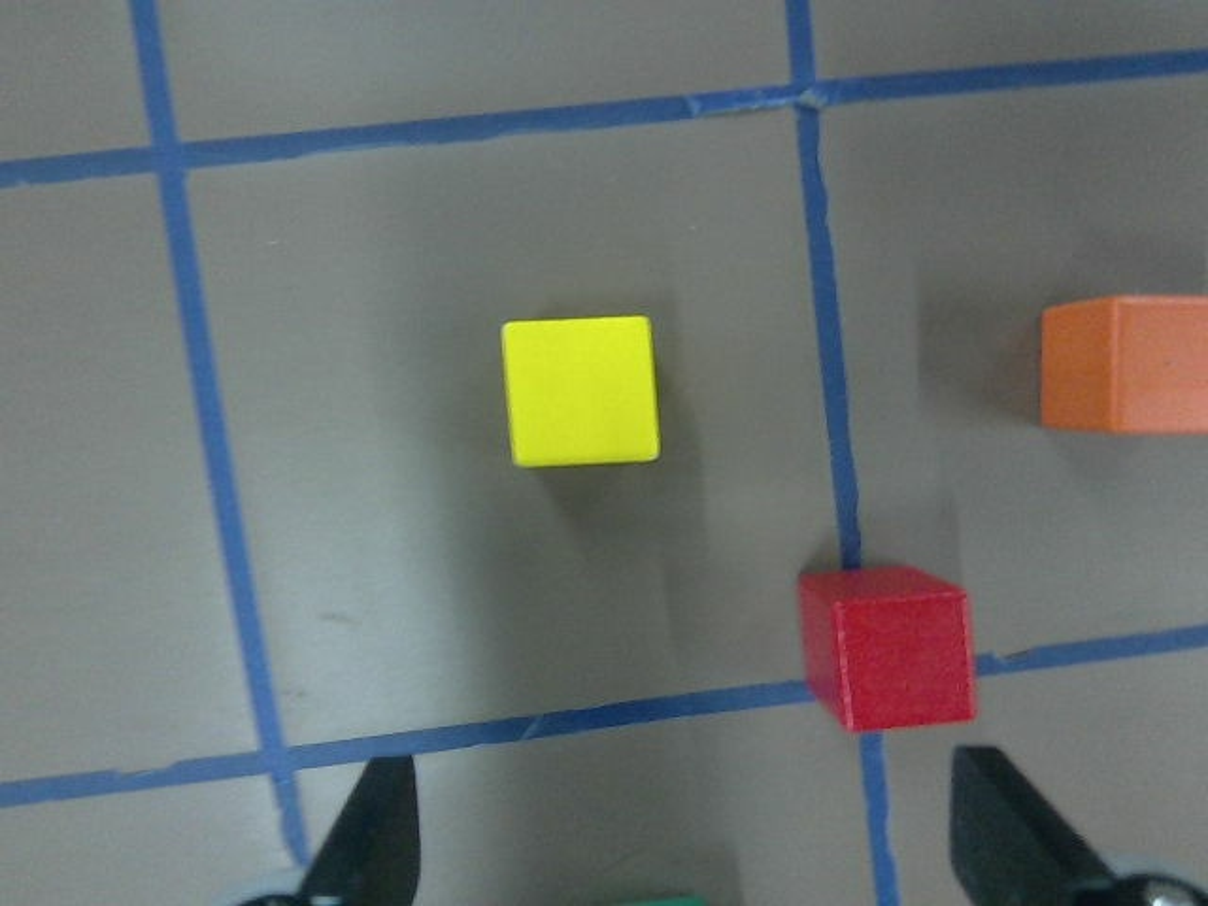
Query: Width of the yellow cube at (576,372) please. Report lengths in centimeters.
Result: 5.0 cm
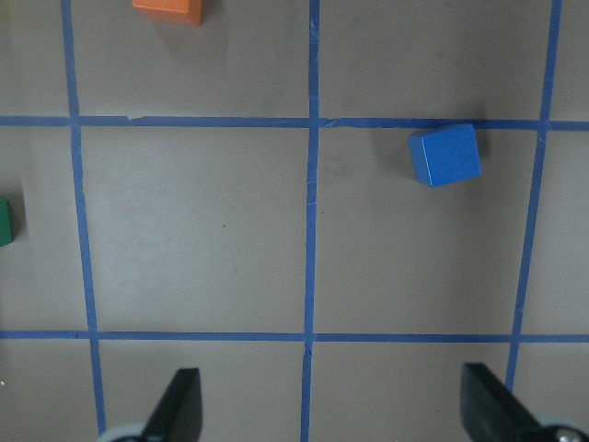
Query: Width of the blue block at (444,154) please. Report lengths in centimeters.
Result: 6.1 cm
